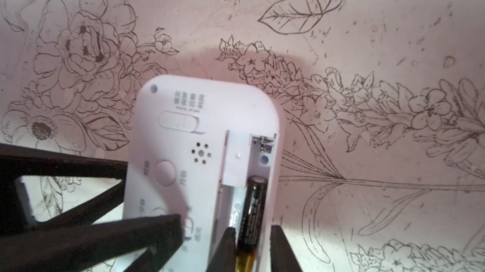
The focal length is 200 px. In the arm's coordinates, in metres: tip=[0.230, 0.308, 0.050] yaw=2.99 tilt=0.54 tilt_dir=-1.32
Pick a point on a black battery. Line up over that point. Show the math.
Black battery: at (251, 221)
Going straight down, the gripper lands at: (253, 239)
Gap right in the picture ~ -0.001 m
Gap up in the picture ~ 0.008 m
Picture right, in the arm's axes = (cos(yaw), sin(yaw)) = (cos(2.99), sin(2.99)) = (-0.989, 0.151)
Picture up, in the arm's axes = (-sin(yaw), cos(yaw)) = (-0.151, -0.989)
Move = gap right * picture right + gap up * picture up = -0.001 * (-0.989, 0.151) + 0.008 * (-0.151, -0.989) = (0.000, -0.008) m
New position = tip + move = (0.230, 0.308) + (0.000, -0.008) = (0.230, 0.300) m
Length of the move = sqrt(0.000**2 + (-0.008)**2) = 0.008 m
Lined up to begin with (within 0.02 m)? 0.008 < 0.02, so yes
